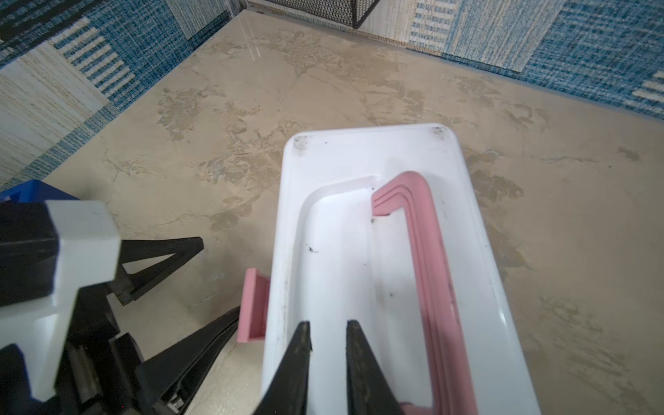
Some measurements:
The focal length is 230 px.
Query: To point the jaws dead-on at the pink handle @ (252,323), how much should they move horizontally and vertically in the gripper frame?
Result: 5.5 centimeters left, 6.7 centimeters down
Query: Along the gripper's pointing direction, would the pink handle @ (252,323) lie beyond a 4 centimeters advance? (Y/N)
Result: Y
